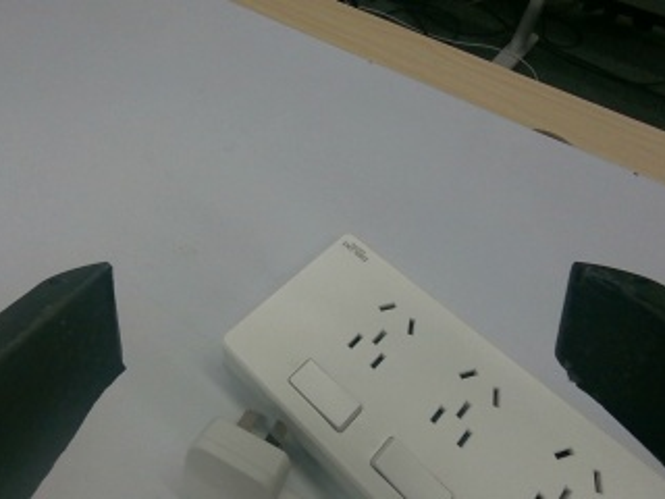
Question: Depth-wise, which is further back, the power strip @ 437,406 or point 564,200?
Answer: Point 564,200.

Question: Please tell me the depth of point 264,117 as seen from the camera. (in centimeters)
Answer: Approximately 31.1 centimeters.

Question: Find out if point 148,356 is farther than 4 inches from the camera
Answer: Yes.

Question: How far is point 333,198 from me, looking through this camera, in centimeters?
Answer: Approximately 27.5 centimeters.

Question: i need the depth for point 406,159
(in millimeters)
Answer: Approximately 300 millimeters.

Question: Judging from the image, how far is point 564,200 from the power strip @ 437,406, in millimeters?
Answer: Approximately 175 millimeters.

